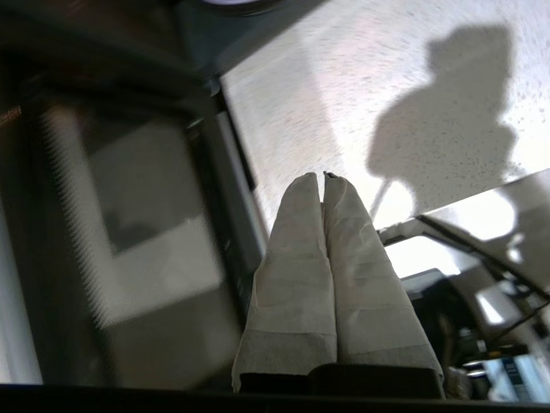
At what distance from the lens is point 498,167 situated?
1.023ft

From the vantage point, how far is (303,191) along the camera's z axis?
0.106 metres

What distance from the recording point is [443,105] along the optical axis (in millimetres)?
327

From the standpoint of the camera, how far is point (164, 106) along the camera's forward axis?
15.98 inches

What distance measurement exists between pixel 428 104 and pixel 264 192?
7.98 inches

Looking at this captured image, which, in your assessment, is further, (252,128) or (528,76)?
(252,128)

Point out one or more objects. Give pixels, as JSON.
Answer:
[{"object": "plate", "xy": [237, 2]}]

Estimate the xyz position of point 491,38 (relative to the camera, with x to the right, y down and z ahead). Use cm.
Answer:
(18.1, -14.0, 30.2)

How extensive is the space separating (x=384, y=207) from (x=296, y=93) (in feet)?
0.510

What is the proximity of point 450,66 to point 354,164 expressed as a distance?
0.124 meters

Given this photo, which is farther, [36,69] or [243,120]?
[243,120]

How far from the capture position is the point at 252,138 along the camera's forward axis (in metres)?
0.443

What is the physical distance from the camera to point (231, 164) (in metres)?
0.451

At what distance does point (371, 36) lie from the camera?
351 millimetres

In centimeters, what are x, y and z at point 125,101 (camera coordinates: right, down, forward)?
(-14.9, -10.6, 37.3)

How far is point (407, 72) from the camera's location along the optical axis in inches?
13.35

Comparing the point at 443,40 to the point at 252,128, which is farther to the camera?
the point at 252,128

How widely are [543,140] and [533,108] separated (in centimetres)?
2.8
